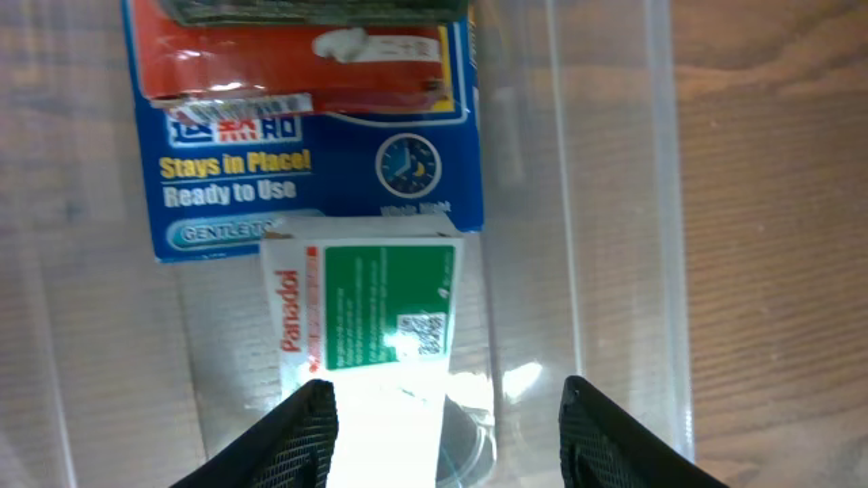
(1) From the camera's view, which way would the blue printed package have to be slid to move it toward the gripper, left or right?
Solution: Right.
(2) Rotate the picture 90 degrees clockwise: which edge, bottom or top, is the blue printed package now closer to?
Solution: Top.
